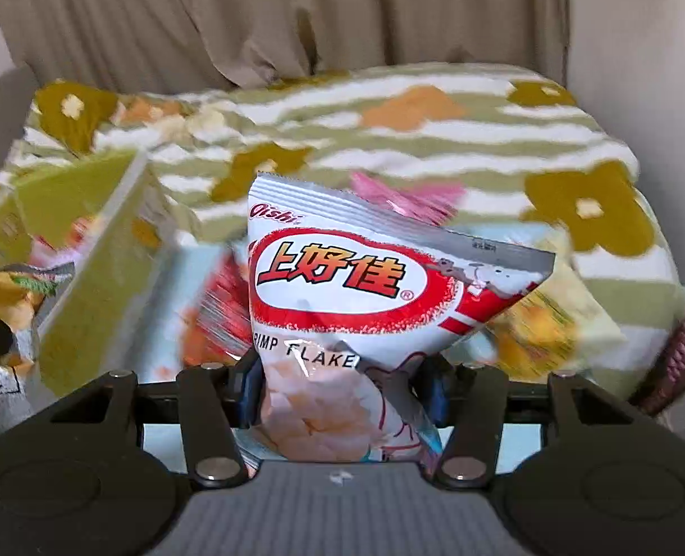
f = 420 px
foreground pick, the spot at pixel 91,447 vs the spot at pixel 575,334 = the spot at pixel 91,447
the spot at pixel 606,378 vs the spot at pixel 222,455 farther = the spot at pixel 606,378
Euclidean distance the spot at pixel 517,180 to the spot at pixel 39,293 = 772 mm
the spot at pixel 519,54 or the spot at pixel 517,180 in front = the spot at pixel 517,180
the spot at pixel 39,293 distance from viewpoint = 217 mm
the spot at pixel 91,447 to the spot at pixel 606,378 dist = 683 mm
